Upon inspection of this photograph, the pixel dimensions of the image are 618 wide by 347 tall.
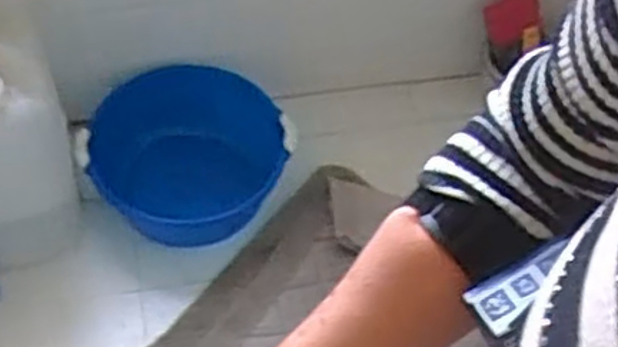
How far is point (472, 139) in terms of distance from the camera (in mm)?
468

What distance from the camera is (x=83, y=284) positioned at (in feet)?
5.11

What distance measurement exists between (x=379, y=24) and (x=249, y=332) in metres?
0.67

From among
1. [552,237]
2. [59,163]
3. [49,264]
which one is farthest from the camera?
[49,264]

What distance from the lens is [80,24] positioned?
5.219ft

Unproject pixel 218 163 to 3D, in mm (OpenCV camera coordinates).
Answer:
(-171, -19, 1682)

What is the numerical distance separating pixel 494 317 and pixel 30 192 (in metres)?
1.12

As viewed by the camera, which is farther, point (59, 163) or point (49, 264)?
point (49, 264)

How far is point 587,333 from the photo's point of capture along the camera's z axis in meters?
0.31

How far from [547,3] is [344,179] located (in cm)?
51.6

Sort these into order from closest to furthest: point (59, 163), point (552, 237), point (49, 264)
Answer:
point (552, 237), point (59, 163), point (49, 264)

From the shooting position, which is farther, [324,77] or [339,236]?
[324,77]

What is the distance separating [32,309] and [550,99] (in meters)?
1.28

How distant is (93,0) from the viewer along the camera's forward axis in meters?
1.56

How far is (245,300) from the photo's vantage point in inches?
61.57

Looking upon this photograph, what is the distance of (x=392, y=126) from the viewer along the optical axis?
182.2 centimetres

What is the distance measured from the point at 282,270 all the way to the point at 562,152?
120.4cm

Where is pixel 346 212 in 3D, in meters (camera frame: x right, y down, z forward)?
(0.069, 0.071, 1.647)

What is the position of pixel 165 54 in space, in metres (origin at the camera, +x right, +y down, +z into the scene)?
(-0.274, -0.226, 1.706)

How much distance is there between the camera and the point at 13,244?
153.8cm

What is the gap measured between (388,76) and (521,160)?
1420 millimetres

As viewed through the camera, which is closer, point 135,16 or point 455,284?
point 455,284

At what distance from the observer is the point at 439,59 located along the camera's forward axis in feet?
6.09
